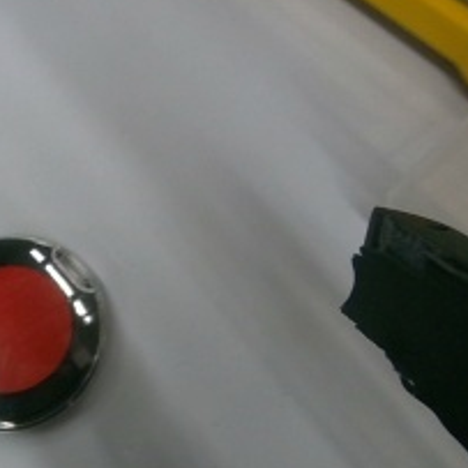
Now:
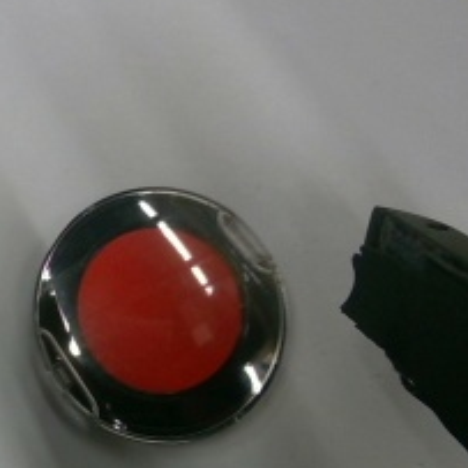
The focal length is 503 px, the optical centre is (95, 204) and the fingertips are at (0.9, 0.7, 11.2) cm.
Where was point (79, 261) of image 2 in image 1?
out of view
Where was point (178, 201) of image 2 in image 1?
[23, 245]
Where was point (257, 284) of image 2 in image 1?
[82, 300]
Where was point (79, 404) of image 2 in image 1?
out of view
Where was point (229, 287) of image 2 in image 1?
[60, 304]
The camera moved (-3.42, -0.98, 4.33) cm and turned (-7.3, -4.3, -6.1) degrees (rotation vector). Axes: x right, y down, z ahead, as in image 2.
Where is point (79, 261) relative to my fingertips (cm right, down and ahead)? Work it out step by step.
In image 1: out of view, so can't triangulate
Depth ≈ 12.8 cm
Right of the camera = (x − centre x) × depth ÷ focal length = (79 − 95) × 12.8 ÷ 503 = -0.4 cm
Down from the camera = (y − centre y) × depth ÷ focal length = (261 − 204) × 12.8 ÷ 503 = 1.5 cm
Offset = (right, down, depth) − fingertips = (-0.4, 1.5, 12.8) − (0.9, 0.7, 11.2) = (-1.3, 0.8, 1.6) cm
If I closed now, would that point be between the fingertips? maybe
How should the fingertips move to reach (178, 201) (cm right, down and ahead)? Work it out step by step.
In image 1: (23, 245)
Lens distortion: small
Corrected for the turn = (23, 245) rotated by (7.3, 4.3, 6.1) degrees = (61, 175)
Parallax in x = 61 − 178 = -117 px
Pixels from centre = 61 − 95 = -34 px
Depth = (focal length × move right − pixels from centre × move ahead) ÷ parallax = (503 × (-3.42) − (-34) × 4.33) ÷ (-117) = (-1720.26 − (-147.22)) ÷ (-117) = -1573.04 ÷ (-117) = 13.4 cm
Right of the camera = (x − centre x) × depth ÷ focal length = (178 − 95) × 13.4 ÷ 503 = 2.2 cm
Down from the camera = (y − centre y) × depth ÷ focal length = (201 − 204) × 13.4 ÷ 503 = -0.1 cm
Offset = (right, down, depth) − fingertips = (2.2, -0.1, 13.4) − (0.9, 0.7, 11.2) = (1.3, -0.8, 2.2) cm
If I closed now, would that point be between the fingertips? no
